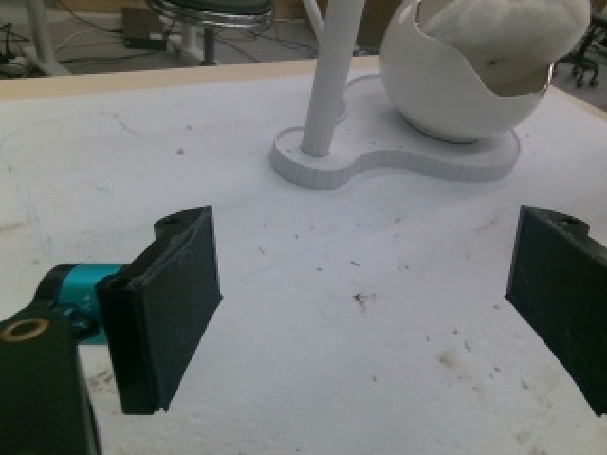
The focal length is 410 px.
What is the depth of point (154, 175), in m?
0.251
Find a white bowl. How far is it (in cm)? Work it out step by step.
Pixel: (439, 91)
Endpoints: (382, 48), (525, 117)
Apparent size = √((525 − 382)² + (117 − 48)²) = 159 px
Physical size ≈ 12.3 cm
Distance from the camera = focal length × physical size / apparent size = 410 × 12.3 / 159 = 31.7 cm
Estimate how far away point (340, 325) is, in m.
0.197
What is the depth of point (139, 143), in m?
0.272
